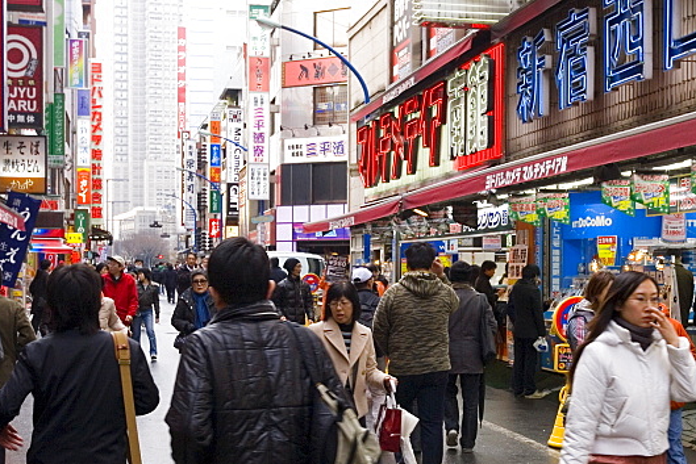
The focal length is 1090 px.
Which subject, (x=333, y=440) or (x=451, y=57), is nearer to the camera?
(x=333, y=440)

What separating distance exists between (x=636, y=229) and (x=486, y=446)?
6789 millimetres

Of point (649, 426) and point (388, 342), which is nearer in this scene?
point (649, 426)

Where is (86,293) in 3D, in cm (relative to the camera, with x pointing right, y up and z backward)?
(-118, -28, -501)

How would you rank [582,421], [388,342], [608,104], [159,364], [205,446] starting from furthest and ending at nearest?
[159,364], [608,104], [388,342], [582,421], [205,446]

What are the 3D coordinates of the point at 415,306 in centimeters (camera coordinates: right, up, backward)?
(54, -61, -878)

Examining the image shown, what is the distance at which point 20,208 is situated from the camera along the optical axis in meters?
25.7

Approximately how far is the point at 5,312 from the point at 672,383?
6.00 meters

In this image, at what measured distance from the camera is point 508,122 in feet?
60.4

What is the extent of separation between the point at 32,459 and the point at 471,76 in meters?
15.6

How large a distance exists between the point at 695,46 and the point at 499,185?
4.97 meters

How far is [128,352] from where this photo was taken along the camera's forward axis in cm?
492

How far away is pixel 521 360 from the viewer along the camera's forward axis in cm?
1522

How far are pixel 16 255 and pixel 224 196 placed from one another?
2326 inches

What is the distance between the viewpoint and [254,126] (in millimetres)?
69704

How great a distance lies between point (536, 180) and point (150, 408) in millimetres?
10533

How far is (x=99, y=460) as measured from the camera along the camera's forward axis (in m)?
4.84

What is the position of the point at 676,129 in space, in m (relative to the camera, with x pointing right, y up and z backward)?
(3.36, 1.05, -11.02)

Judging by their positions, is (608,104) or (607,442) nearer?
(607,442)

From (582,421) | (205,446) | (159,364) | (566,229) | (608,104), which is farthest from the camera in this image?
(159,364)

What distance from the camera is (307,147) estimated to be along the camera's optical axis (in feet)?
199

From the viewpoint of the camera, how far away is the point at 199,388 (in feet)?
12.0

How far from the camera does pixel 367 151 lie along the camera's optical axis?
28.8 metres
